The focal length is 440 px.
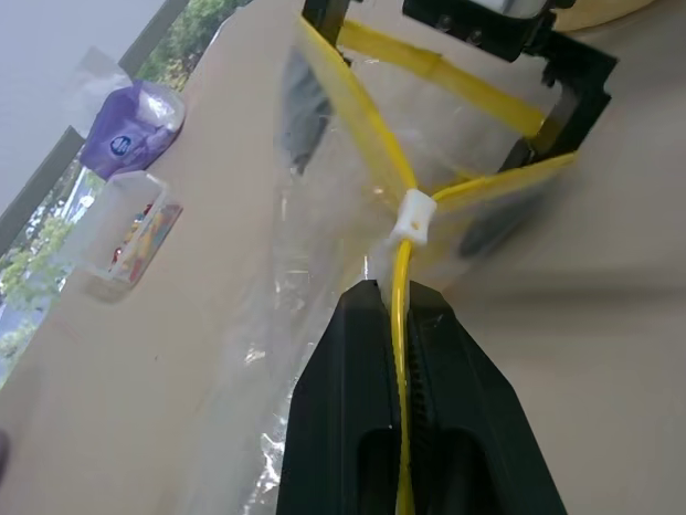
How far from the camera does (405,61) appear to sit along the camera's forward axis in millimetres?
150

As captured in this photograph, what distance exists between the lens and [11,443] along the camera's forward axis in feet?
1.008

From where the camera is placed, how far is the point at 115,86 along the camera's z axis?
486 mm

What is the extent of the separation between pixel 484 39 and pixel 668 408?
0.110 meters

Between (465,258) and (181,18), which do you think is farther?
(181,18)

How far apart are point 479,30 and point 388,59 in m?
0.036

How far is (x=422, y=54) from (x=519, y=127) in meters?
0.042

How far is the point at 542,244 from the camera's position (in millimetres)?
146

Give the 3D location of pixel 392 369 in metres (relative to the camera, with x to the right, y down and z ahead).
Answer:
(0.007, 0.017, 0.066)

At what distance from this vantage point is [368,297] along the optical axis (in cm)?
8.1

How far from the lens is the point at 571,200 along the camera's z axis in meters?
0.148

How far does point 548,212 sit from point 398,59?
75 mm

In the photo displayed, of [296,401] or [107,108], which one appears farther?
[107,108]

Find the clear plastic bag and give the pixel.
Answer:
(355, 179)

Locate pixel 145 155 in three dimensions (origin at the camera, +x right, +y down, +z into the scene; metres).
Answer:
(-0.227, -0.117, 0.496)

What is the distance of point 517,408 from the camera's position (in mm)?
63

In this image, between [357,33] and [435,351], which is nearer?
[435,351]

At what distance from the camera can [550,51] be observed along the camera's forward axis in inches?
5.19
